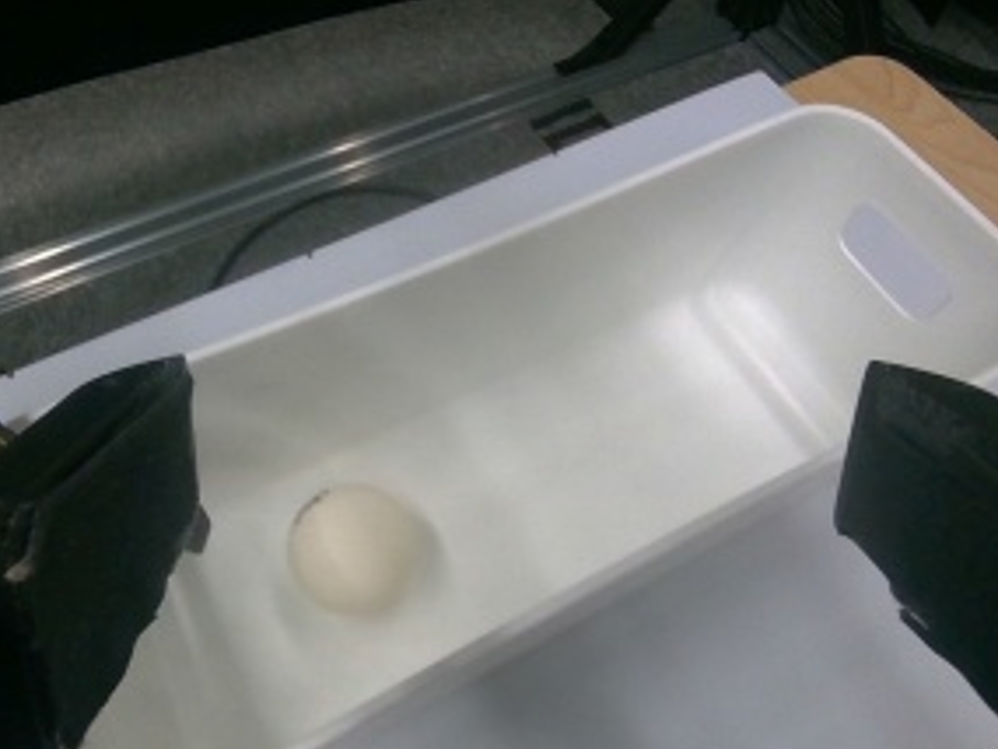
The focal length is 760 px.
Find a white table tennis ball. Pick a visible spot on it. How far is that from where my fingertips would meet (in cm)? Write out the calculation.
Where the fingertips would meet: pixel (500, 400), depth ~ 11.2 cm
White table tennis ball: pixel (355, 544), depth ~ 26.4 cm
Forward = object depth - fingertip depth = 26.4 - 11.2 = 15.2 cm
Right of the fingertips ~ -3.8 cm
Down from the fingertips ~ 5.9 cm
Straight-line distance = sqrt(forward**2 + right**2 + down**2) = sqrt(15.2**2 + (-3.8)**2 + 5.9**2) = 16.7 cm
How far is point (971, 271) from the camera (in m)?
0.221
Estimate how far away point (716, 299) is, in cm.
30.9
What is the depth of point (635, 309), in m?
0.296
